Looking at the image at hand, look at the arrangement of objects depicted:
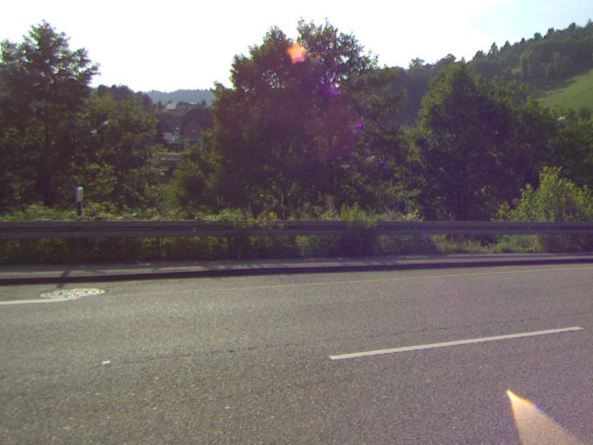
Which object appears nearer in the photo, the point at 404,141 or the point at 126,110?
the point at 126,110

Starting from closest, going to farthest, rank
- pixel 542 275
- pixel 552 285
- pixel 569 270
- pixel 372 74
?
pixel 552 285 → pixel 542 275 → pixel 569 270 → pixel 372 74

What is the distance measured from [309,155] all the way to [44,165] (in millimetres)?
12204

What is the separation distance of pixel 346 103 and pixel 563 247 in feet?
79.9

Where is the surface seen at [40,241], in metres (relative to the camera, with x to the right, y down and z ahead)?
(-4.48, 0.32, 11.44)

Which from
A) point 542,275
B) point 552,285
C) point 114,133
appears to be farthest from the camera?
point 114,133

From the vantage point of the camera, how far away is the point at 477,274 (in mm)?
9715

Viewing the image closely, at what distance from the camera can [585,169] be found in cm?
4099

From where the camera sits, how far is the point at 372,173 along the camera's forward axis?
31.6m

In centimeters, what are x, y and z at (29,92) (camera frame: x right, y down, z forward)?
(-1004, -484, 2441)

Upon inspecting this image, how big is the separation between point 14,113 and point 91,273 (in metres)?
17.7

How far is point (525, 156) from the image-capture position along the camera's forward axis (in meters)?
35.1

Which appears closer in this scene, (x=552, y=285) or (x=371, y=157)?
(x=552, y=285)

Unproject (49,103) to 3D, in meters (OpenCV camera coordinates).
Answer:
(-9.41, -4.50, 24.60)

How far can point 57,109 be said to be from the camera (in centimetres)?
2711

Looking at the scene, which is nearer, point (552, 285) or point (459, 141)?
point (552, 285)

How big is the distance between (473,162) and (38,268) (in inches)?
1168

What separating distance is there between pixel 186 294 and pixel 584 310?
5205mm

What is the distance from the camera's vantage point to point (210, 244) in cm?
1211

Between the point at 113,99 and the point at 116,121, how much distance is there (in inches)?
46.2

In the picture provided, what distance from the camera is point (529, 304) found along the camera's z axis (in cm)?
731

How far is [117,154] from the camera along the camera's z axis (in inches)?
924

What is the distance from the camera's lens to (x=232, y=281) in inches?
366
